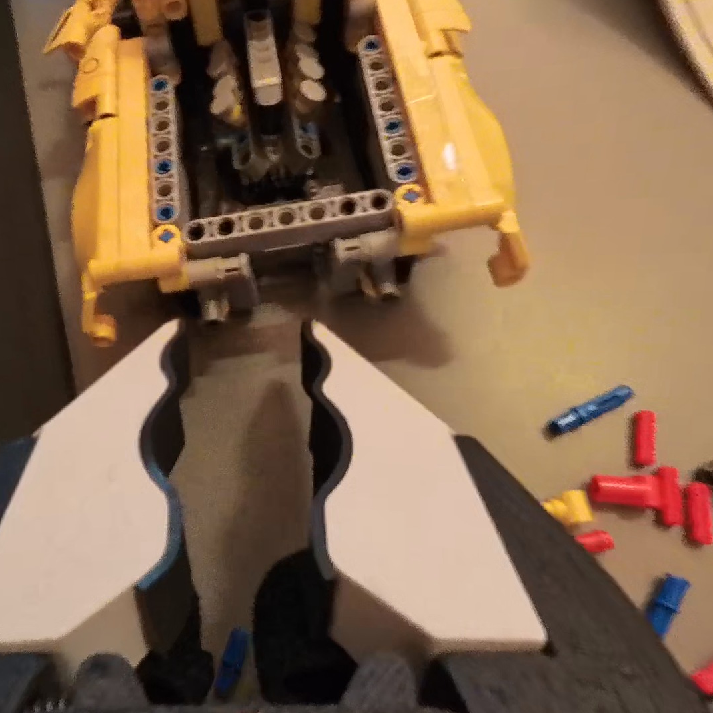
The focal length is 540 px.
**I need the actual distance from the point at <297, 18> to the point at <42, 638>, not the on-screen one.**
6.9 inches

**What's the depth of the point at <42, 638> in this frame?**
2.2 inches

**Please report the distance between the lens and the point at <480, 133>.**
6.1 inches

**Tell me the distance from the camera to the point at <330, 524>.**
3.0 inches

